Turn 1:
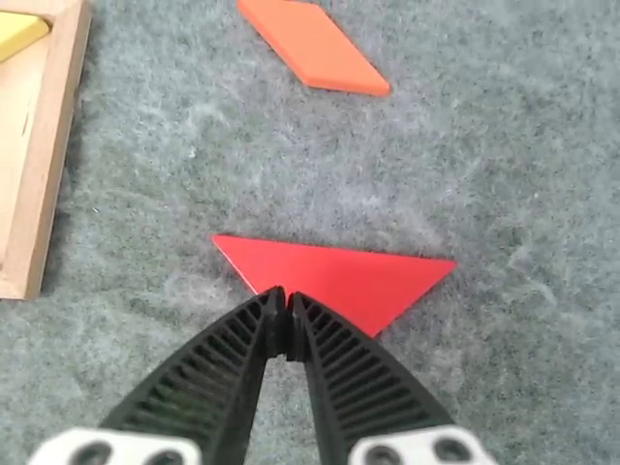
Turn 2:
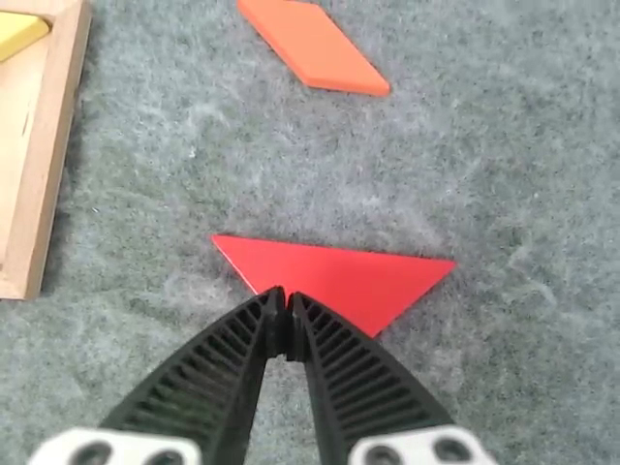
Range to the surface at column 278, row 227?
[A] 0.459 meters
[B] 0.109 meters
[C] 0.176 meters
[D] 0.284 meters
C
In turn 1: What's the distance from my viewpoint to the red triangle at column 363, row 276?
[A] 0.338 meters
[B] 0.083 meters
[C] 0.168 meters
C
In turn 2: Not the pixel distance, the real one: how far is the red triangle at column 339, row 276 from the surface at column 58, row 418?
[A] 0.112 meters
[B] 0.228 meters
A
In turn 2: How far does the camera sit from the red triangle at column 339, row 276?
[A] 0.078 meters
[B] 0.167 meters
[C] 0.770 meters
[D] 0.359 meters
B
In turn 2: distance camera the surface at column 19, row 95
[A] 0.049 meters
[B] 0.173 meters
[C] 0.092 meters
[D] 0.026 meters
B
